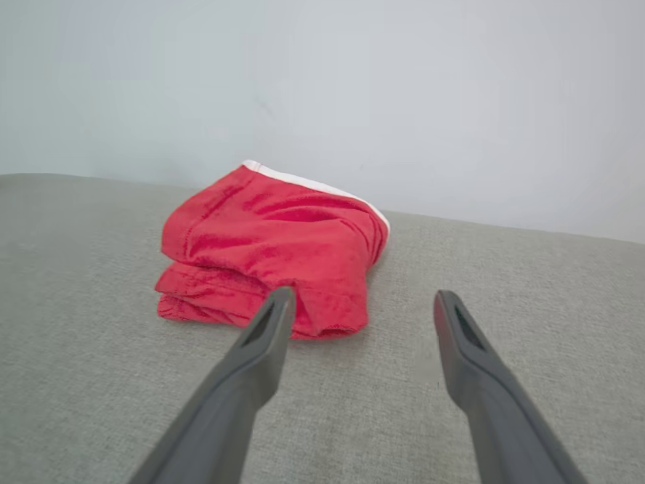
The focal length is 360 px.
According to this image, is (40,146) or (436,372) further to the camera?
(40,146)

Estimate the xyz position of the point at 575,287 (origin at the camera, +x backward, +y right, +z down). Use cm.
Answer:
(-27.1, 20.9, 3.8)

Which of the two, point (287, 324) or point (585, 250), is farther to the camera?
point (585, 250)

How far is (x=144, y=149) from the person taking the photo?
68.8cm

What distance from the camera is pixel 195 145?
25.50 inches

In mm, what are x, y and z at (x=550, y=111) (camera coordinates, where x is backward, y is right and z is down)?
(-439, 299, -173)

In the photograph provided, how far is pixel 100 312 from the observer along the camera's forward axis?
0.872 feet

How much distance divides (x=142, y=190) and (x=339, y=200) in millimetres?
302

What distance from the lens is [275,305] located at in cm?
9.9

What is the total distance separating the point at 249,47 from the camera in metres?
0.530

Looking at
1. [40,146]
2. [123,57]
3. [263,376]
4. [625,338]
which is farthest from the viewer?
[40,146]

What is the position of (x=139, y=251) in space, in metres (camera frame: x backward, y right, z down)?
(-0.331, -0.158, 0.008)

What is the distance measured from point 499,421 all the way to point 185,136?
2.210ft

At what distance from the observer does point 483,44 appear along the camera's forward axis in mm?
429

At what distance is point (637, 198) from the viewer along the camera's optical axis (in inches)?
17.86

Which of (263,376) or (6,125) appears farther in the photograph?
(6,125)

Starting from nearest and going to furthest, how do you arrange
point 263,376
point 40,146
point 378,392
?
point 263,376 → point 378,392 → point 40,146

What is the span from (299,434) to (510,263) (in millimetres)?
227

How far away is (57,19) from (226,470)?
79.2 cm

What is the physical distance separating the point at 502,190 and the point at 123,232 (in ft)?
1.598

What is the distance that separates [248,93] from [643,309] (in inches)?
22.01

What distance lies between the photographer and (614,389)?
191 millimetres

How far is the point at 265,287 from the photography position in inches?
8.95
